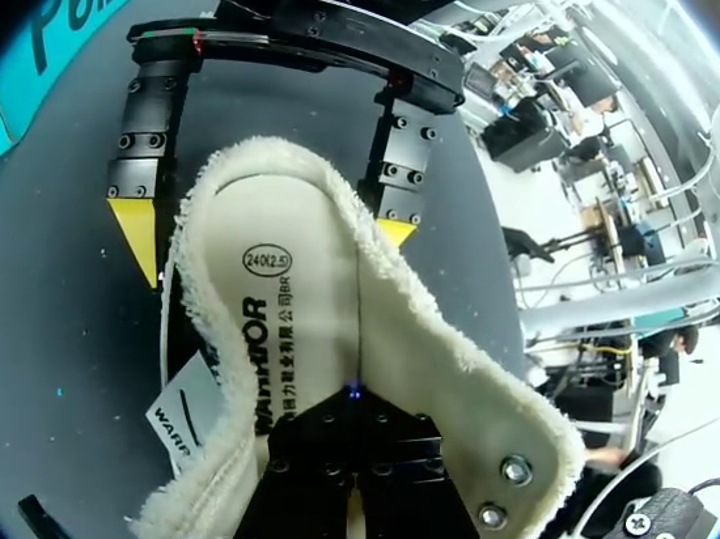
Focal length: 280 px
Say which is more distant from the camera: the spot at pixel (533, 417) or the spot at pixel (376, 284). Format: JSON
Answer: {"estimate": "spot at pixel (376, 284)"}
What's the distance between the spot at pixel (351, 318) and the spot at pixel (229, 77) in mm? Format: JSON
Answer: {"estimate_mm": 174}
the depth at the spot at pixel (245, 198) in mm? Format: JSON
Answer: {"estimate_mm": 91}
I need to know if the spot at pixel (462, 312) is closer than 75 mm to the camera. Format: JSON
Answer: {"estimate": false}
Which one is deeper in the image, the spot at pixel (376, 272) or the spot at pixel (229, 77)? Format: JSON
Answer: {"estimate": "spot at pixel (229, 77)"}
